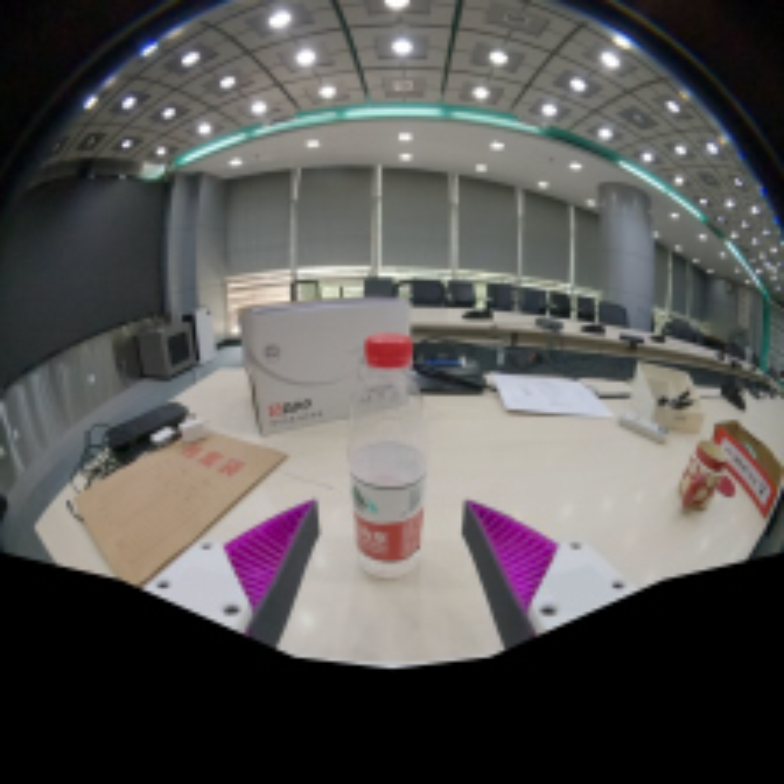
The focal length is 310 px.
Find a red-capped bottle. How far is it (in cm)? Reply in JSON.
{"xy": [386, 439], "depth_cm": 20.7}
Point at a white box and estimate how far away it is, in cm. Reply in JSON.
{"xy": [299, 358], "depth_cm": 50.5}
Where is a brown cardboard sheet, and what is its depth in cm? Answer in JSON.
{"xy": [148, 491], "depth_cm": 32.5}
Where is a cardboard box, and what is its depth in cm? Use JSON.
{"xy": [652, 383], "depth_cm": 57.5}
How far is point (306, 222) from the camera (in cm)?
437.9
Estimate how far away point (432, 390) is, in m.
0.72
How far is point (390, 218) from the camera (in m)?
4.55
